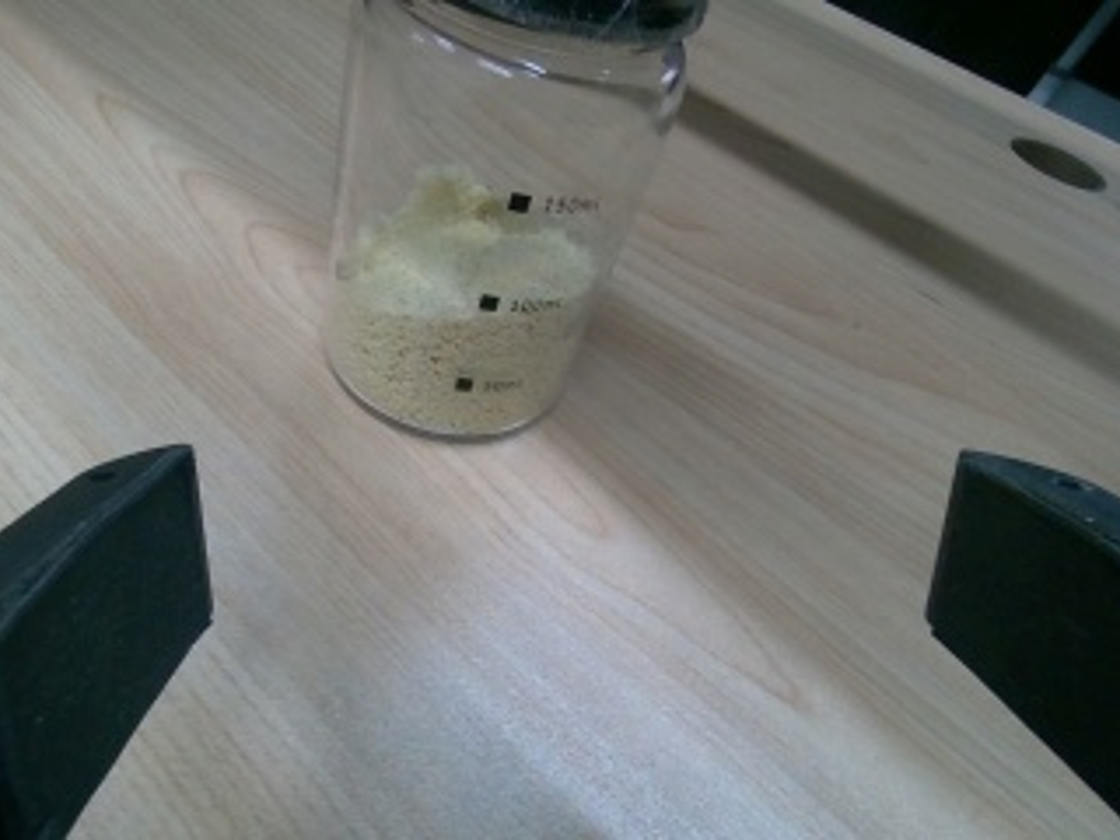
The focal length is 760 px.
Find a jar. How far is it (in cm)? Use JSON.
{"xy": [512, 96], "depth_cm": 11.3}
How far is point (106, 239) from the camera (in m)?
0.188
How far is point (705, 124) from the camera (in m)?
0.317
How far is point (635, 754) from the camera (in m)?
0.131
